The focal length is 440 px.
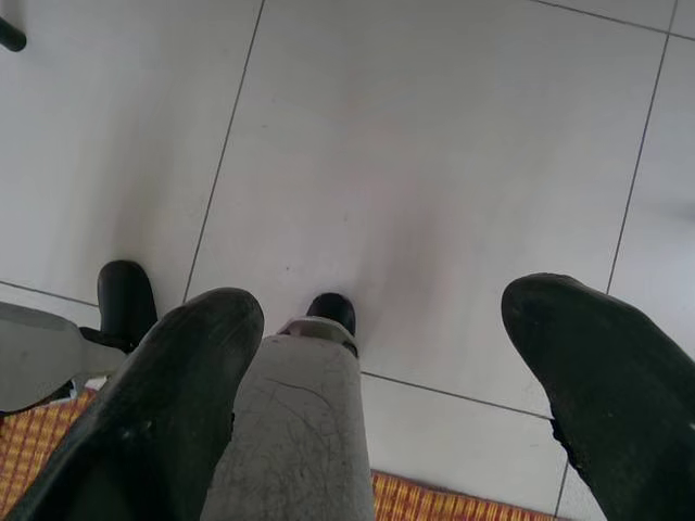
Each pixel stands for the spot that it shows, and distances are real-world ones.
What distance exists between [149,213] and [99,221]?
0.232 ft

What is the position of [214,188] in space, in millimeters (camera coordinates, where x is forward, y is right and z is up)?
(611, -183, 87)

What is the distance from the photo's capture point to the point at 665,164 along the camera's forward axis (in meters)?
0.603

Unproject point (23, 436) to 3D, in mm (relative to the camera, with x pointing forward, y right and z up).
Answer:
(623, -459, -265)

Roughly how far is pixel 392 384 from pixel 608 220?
37.0 centimetres

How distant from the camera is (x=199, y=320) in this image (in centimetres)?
7.9

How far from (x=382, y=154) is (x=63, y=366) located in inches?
17.48

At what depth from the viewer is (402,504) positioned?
1.954ft

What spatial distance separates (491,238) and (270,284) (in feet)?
1.009

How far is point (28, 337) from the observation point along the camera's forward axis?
0.371m

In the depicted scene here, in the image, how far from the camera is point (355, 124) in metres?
0.611

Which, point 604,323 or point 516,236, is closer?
point 604,323

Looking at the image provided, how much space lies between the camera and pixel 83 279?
606mm

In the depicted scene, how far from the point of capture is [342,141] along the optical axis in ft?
2.003

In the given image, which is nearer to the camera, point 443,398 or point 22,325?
point 22,325

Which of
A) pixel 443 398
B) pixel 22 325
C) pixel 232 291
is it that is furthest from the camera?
pixel 443 398

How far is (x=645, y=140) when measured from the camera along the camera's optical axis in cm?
60.5
